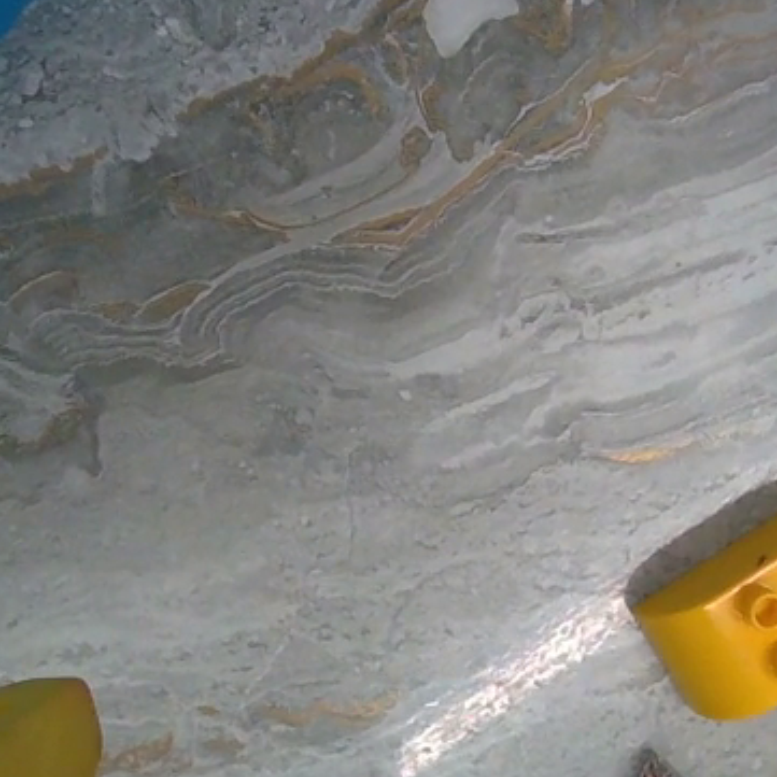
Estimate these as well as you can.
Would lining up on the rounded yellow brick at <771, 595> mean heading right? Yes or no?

yes

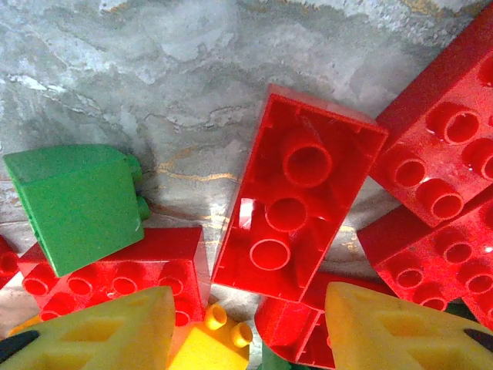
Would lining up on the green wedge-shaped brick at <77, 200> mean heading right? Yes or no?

no

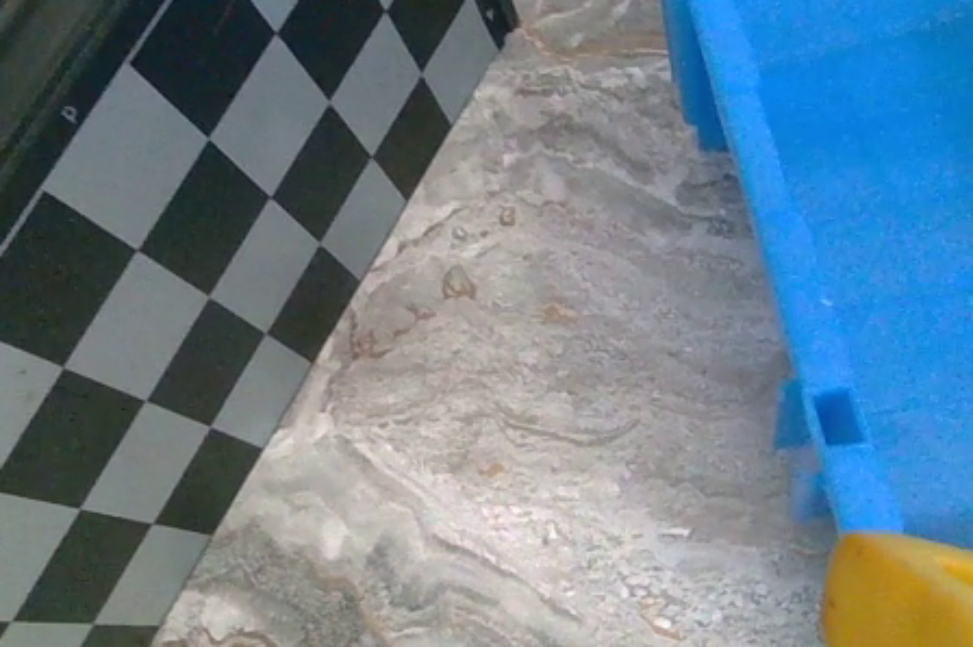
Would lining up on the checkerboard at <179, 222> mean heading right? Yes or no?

no

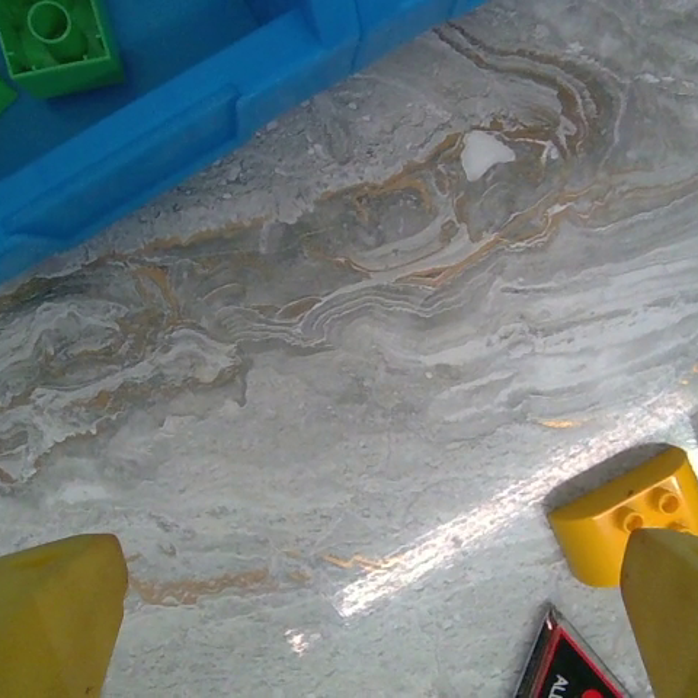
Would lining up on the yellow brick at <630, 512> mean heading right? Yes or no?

yes

